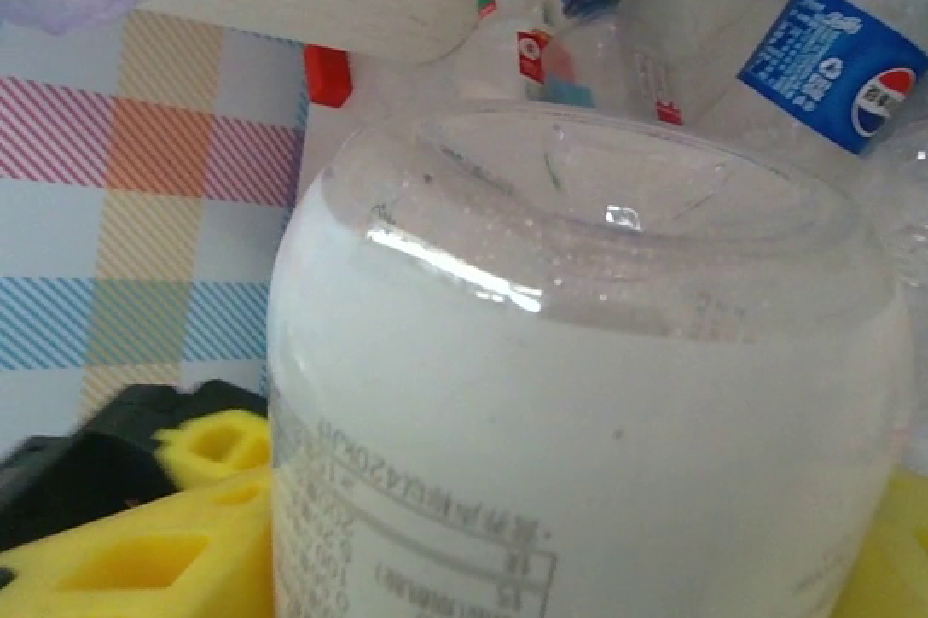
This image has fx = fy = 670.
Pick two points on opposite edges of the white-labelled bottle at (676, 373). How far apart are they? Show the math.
Real span ≈ 5.9 cm
Opposite edges: (272, 373), (910, 373)
Apparent span = 910 - 272 = 638 px
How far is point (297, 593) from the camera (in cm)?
6.2
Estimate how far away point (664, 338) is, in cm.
5.2
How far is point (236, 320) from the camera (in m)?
0.732
